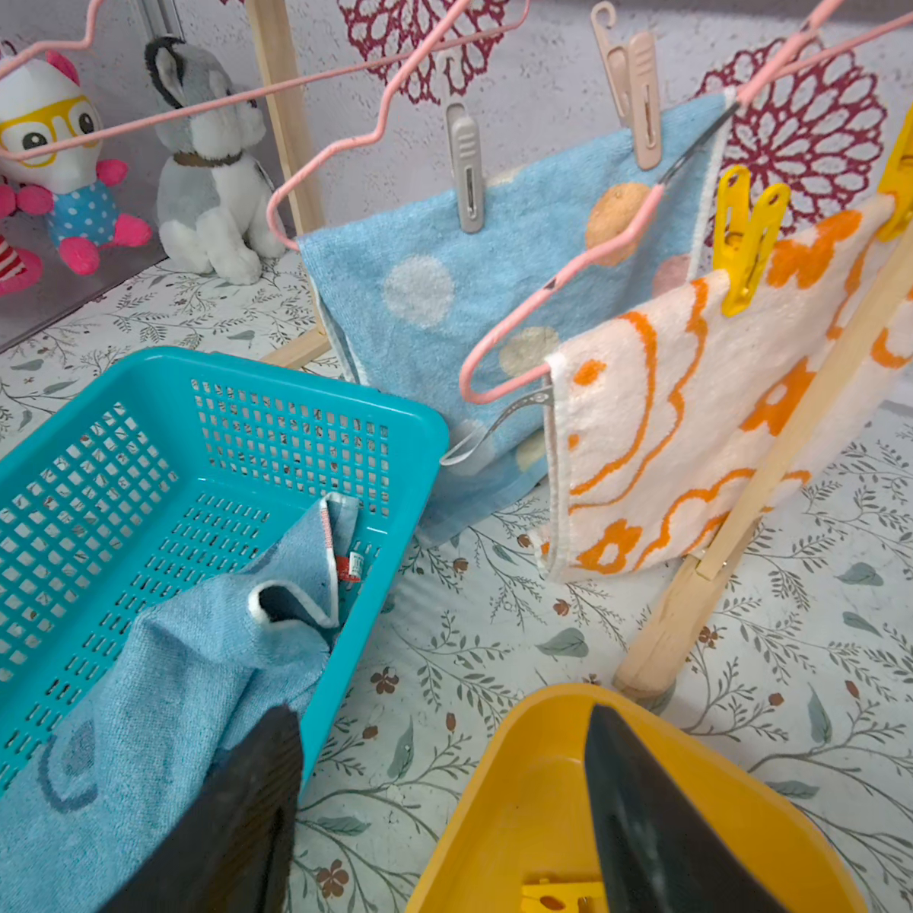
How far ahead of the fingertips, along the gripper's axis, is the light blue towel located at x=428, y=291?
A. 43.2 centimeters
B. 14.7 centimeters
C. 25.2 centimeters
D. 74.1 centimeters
C
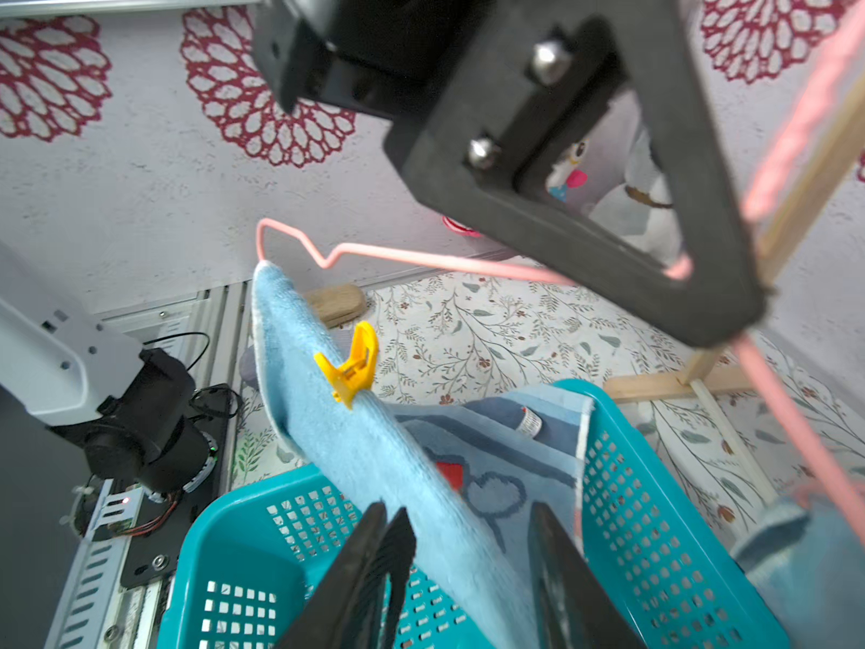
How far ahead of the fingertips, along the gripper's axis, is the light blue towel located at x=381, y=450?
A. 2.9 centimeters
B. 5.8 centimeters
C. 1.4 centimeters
B
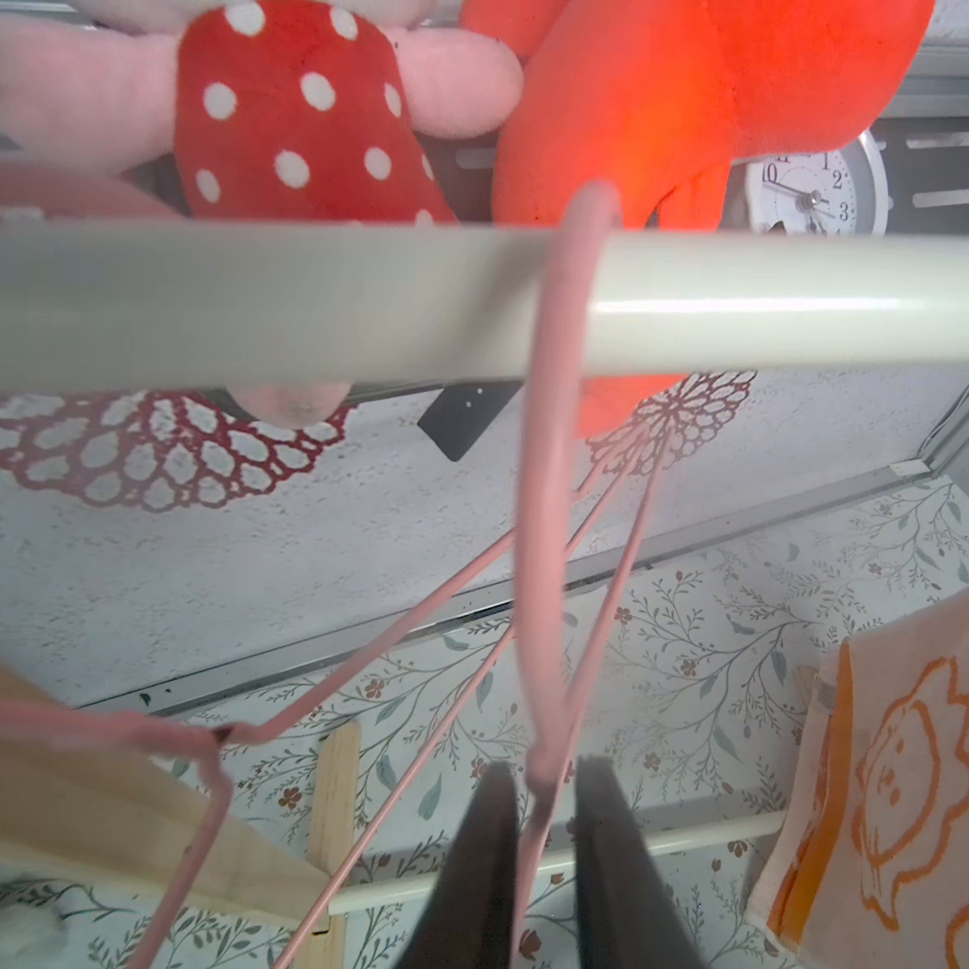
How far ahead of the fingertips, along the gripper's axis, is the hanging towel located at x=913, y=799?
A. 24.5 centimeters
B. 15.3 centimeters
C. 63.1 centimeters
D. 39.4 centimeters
B
